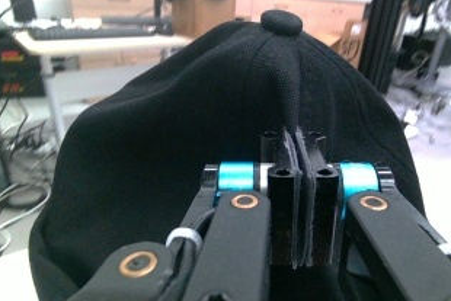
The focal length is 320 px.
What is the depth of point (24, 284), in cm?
28.2
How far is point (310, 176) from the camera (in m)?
0.086
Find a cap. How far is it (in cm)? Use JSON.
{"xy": [255, 80], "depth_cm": 13.1}
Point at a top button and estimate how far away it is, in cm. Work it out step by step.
Location: (281, 22)
Opposite edges: (281, 10), (281, 34)
Size in the image = 34 - 10 = 24 px
True size: about 1.3 cm
Distance from the camera = focal length * true size / size in the image = 320 * 1.3 / 24 = 17.3 cm
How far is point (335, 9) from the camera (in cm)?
312.6
